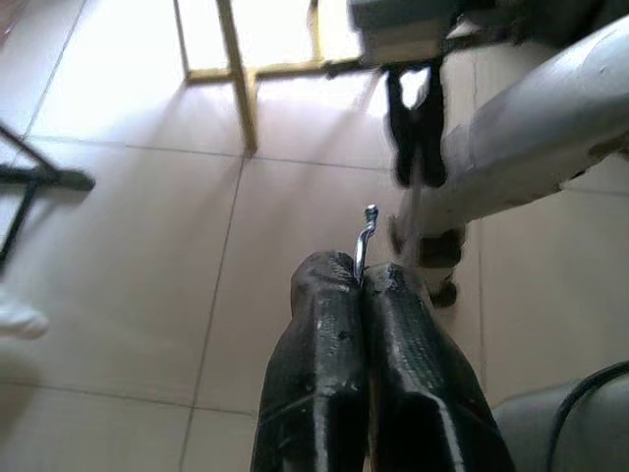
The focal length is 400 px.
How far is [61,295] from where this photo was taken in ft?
2.714

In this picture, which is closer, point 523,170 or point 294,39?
point 523,170

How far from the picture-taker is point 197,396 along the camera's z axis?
2.429 ft

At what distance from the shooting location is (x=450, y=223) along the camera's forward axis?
395mm

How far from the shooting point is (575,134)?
0.250 meters

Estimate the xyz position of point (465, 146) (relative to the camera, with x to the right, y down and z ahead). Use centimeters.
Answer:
(11.6, -7.0, 31.1)

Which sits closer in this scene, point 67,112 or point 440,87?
point 440,87

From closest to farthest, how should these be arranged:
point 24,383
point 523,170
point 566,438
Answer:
point 566,438
point 523,170
point 24,383

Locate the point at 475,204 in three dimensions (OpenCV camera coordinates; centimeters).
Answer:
(13.8, -2.7, 34.6)

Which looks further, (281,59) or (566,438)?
(281,59)

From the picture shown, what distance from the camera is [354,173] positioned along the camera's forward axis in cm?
88.1

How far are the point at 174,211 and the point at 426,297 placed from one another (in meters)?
0.858

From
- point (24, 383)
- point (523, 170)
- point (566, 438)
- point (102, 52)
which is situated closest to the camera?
point (566, 438)

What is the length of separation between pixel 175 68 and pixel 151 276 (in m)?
0.522

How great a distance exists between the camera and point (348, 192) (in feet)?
2.851

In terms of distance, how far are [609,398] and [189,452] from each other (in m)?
0.700

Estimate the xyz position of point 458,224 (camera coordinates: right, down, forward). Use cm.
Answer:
(14.2, -1.1, 40.0)

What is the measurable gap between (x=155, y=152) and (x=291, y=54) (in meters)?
0.433

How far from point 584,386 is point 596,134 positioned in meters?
0.152

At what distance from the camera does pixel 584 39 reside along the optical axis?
24.9 centimetres

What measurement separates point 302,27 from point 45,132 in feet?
2.273

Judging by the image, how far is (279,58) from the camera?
102.3 cm

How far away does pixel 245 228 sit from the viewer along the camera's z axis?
850mm
